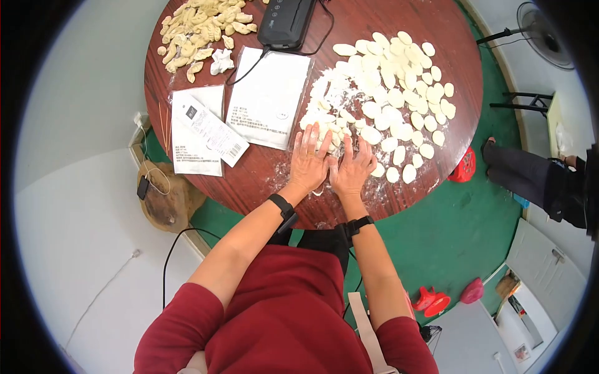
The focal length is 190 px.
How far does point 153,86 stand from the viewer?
405 millimetres

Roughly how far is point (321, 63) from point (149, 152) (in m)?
1.577

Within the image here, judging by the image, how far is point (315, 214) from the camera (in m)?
0.565

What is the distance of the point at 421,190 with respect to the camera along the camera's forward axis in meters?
0.535

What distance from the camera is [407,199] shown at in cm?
54.6

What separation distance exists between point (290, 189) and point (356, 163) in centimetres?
17.3

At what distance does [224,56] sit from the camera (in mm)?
368

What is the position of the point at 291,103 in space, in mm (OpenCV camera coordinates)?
(-41, -213, 427)

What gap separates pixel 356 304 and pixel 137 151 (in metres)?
1.711

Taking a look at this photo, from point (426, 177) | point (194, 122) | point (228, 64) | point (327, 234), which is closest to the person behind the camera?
point (228, 64)

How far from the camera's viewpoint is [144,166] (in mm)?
855

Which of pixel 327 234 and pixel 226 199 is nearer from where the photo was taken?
pixel 226 199

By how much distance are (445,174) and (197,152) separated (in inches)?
30.35

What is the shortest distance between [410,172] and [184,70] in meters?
0.747

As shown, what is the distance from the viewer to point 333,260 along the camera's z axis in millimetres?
511

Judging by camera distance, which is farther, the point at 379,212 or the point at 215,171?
the point at 379,212

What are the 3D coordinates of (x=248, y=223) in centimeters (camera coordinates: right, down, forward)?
(-11.7, 6.0, 36.1)

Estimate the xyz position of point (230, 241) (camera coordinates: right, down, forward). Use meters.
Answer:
(-0.144, 0.091, 0.322)

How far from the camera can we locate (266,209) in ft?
1.291

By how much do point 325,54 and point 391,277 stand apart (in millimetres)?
538

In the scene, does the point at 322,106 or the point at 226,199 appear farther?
the point at 226,199

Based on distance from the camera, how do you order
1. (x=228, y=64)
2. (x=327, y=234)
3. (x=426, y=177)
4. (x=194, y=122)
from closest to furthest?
(x=228, y=64)
(x=194, y=122)
(x=426, y=177)
(x=327, y=234)

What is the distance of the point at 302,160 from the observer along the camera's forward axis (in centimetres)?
46.1
